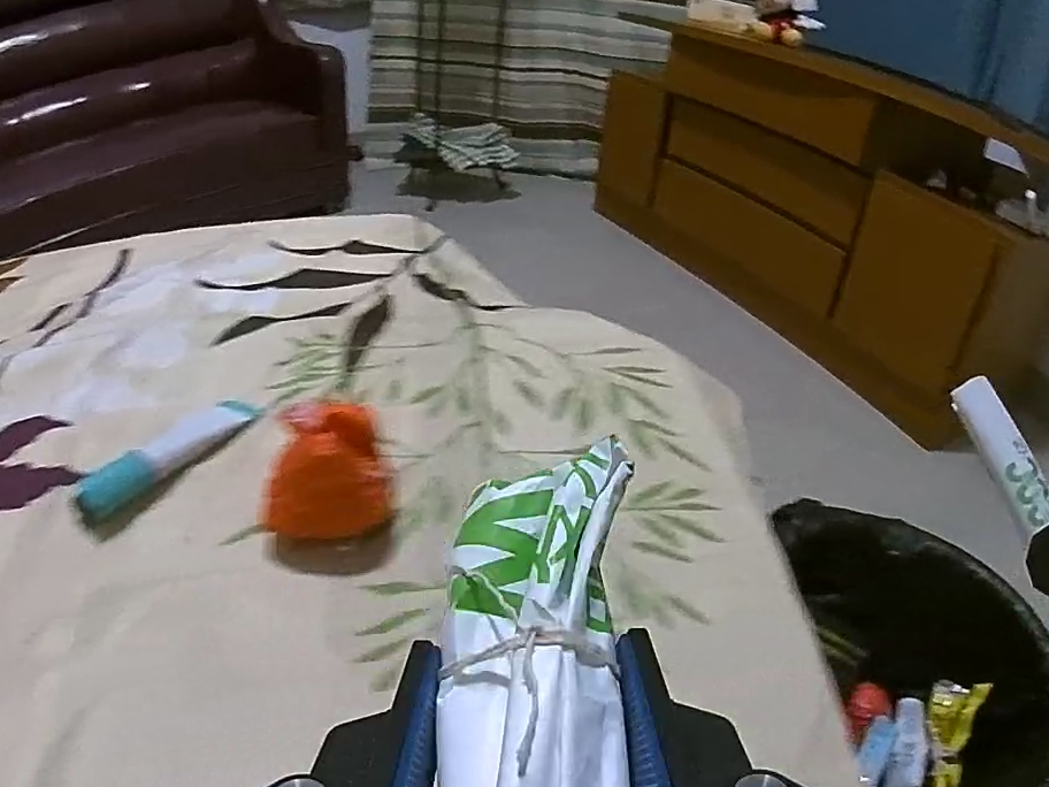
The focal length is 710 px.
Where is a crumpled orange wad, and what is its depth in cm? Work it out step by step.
Location: (323, 480)
Opposite edges: (269, 476), (393, 469)
Apparent size = √((393 - 269)² + (476 - 469)²) = 124 px
True size ≈ 4.0 cm
Distance from the camera = focal length × true size / apparent size = 710 × 4.0 / 124 = 22.9 cm
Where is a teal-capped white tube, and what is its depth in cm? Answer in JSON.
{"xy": [162, 463], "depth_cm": 23.9}
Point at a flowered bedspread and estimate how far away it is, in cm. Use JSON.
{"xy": [59, 635], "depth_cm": 18.7}
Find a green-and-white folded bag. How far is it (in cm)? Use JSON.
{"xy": [536, 670], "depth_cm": 9.9}
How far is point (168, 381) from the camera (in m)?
0.292
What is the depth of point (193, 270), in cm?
41.4
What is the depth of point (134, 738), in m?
0.167
